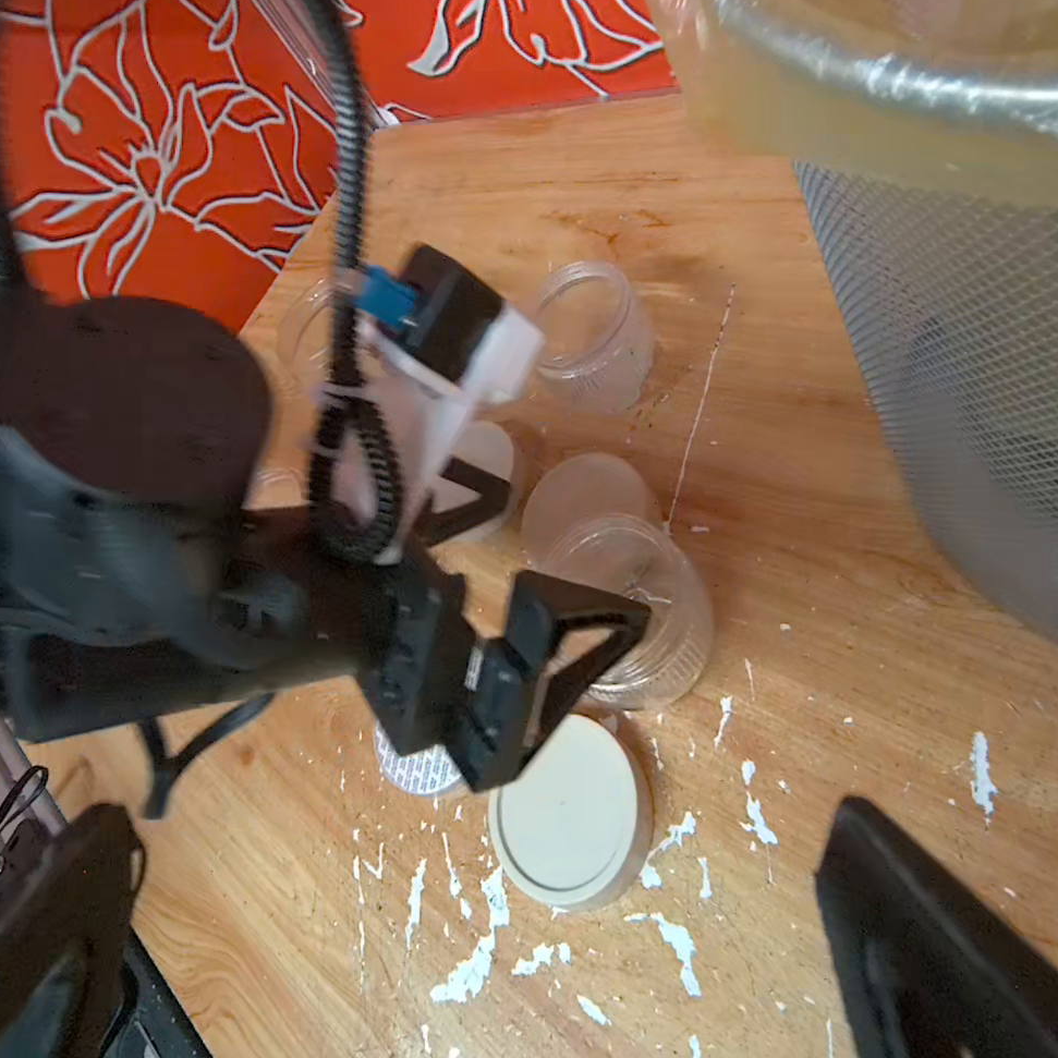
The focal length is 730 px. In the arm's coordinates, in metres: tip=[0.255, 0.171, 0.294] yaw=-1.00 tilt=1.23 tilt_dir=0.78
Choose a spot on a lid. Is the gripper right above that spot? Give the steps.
Lid: at (570, 823)
Where the gripper would land: (855, 1010)
Gap right in the picture ≈ -0.109 m
Gap up in the picture ≈ 0.071 m
Picture right, in the arm's axes = (cos(yaw), sin(yaw)) = (cos(-1.00), sin(-1.00)) = (0.540, -0.841)
Picture up, in the arm's axes = (-sin(yaw), cos(yaw)) = (0.841, 0.540)
Move = gap right × picture right + gap up × picture up = -0.109 × (0.540, -0.841) + 0.071 × (0.841, 0.540) = (0.001, 0.130) m
New position = tip + move = (0.255, 0.171) + (0.001, 0.130) = (0.256, 0.301) m
Length of the move = √(0.001² + 0.130²) = 0.130 m
Lined up (within 0.02 m)? 0.130 ≥ 0.02, so no
